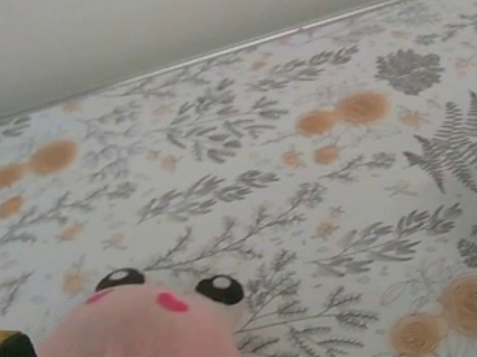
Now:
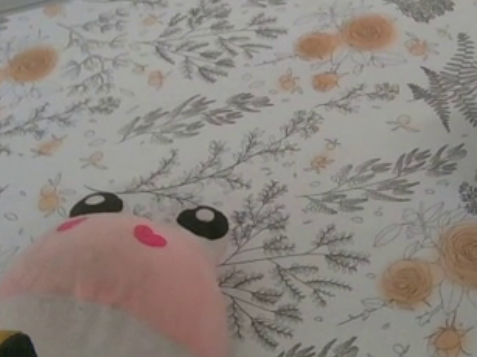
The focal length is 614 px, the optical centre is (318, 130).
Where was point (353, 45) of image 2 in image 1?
[350, 120]
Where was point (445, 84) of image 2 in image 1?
[437, 150]
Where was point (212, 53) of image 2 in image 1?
[219, 136]
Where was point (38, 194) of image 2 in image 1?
[62, 277]
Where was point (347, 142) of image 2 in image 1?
[350, 209]
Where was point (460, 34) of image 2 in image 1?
[448, 103]
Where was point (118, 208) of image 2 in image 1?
[141, 281]
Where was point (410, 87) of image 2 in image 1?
[406, 155]
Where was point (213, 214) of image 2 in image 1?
[229, 282]
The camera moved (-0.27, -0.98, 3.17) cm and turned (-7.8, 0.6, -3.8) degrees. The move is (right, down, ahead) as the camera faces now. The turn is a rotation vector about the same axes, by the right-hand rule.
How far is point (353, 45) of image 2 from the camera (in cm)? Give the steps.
In image 1: (350, 120)
Lens distortion: small
Without the rotation = (350, 120) rotated by (7.8, -0.6, 3.8) degrees = (347, 38)
Parallax in y = 38 - 45 = -7 px, too small to triangulate
Estimated depth ≈ 45.8 cm
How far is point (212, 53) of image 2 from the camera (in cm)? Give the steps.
In image 1: (219, 136)
Lens distortion: small
Without the rotation = (219, 136) rotated by (7.8, -0.6, 3.8) degrees = (214, 45)
Parallax in y = 45 - 53 = -8 px, too small to triangulate
Estimated depth ≈ 46.8 cm
